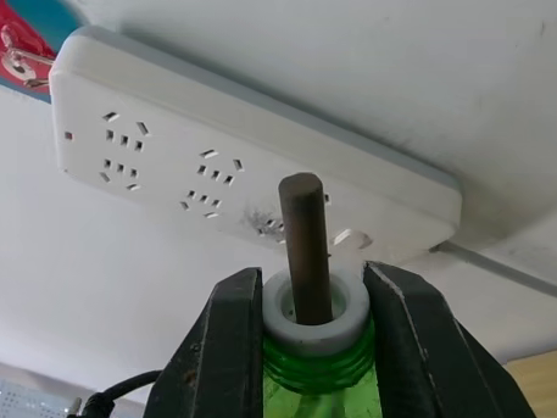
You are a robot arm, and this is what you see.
Q: How far from the surface at x=382, y=346 is the surface at x=502, y=250 in centimetres?
A: around 20.1 cm
Q: How much distance separates the camera from the surface at x=166, y=11 in centimetres?
A: around 17.8 cm
Q: How far is the surface at x=171, y=389 from where the picture was taken in centimetres?
A: around 6.5 cm
Q: Tell me if the surface at x=351, y=10 is nearer to the camera than 20 cm. Write 1 for yes and 0 for no.
A: 1
Q: nearer the camera? the surface at x=346, y=324 or the surface at x=502, y=250
A: the surface at x=346, y=324
Q: So how far away from us is the surface at x=378, y=111 in this picture in centimetres?
A: around 19.5 cm
Q: What's the z-distance of the surface at x=382, y=346 from the camera in centimetres?
A: around 8.2 cm
